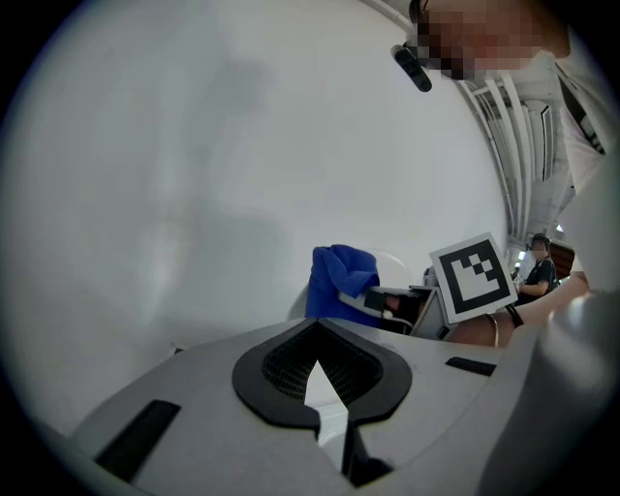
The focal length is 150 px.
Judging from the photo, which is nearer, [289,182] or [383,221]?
[289,182]

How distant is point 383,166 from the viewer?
54.3cm

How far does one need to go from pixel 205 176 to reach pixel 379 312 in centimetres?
55.0

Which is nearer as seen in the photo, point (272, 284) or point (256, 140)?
point (256, 140)

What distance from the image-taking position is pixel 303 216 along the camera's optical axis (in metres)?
0.505

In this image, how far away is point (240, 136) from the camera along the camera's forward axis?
1.203ft

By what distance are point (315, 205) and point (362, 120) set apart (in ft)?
1.365

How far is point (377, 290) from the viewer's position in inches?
6.14

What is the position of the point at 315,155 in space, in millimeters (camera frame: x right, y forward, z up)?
(9, 456, 318)

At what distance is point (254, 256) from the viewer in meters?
0.490

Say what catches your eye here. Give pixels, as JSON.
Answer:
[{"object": "blue cloth", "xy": [339, 281]}]

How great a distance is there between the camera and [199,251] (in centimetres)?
42.7

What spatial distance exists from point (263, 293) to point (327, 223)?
0.363m

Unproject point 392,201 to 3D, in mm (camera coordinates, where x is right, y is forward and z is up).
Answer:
(366, 605, 209)

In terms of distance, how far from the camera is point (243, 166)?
40.0 centimetres

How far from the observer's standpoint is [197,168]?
353 mm

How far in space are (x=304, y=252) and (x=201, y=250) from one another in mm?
369

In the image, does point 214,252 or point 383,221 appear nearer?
point 214,252
